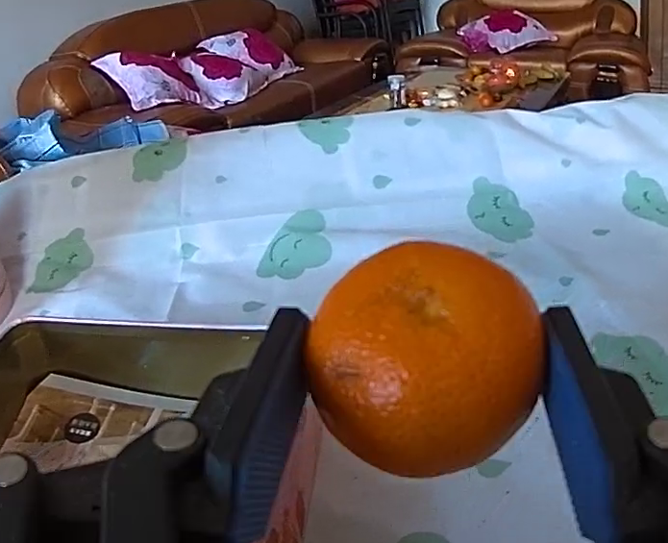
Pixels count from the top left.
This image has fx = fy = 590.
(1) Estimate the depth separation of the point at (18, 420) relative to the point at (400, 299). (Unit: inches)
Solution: Around 6.0 inches
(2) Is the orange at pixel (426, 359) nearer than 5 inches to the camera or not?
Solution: Yes
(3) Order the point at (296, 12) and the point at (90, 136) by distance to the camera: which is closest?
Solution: The point at (90, 136)
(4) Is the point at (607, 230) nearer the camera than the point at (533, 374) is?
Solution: No
